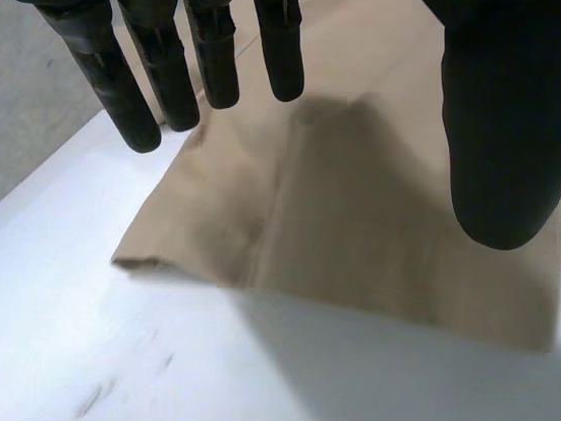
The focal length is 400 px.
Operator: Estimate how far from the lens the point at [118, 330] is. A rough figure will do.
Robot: 9 in.
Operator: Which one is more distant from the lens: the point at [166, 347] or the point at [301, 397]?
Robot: The point at [166, 347].
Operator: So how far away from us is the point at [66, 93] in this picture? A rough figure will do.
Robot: 26 in.
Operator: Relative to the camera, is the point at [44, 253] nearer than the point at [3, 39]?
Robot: Yes.
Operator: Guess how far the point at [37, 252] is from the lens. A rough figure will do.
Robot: 16 in.
